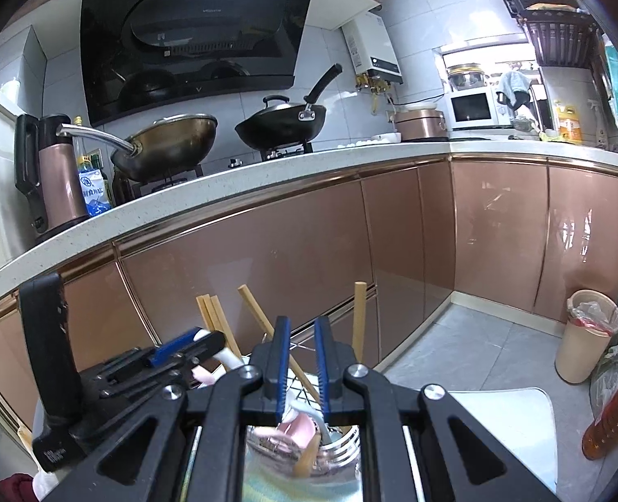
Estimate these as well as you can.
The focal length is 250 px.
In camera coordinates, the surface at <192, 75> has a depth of 26.9 inches.
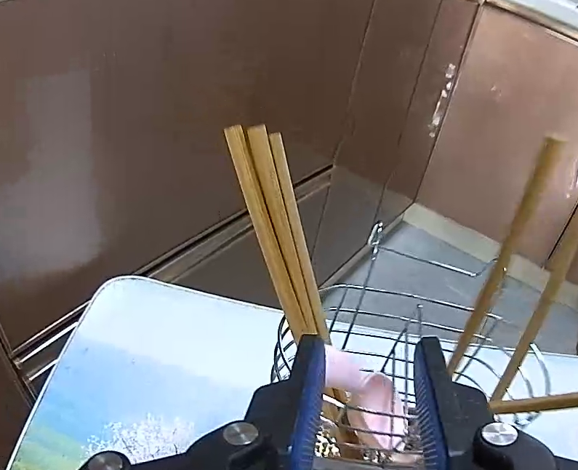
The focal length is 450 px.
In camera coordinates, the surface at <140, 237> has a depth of 17.2 inches.
